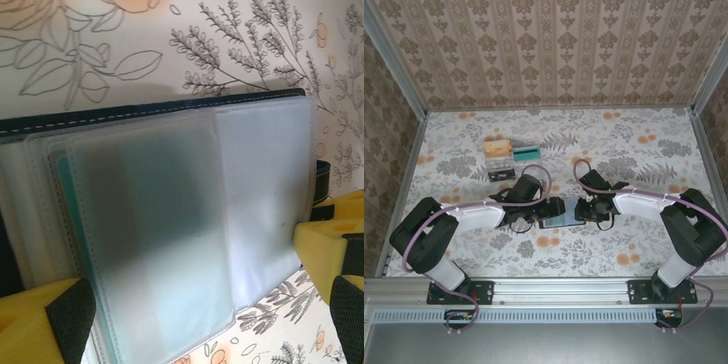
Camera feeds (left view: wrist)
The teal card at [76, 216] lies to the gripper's left.
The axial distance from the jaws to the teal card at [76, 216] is 0.006 metres.
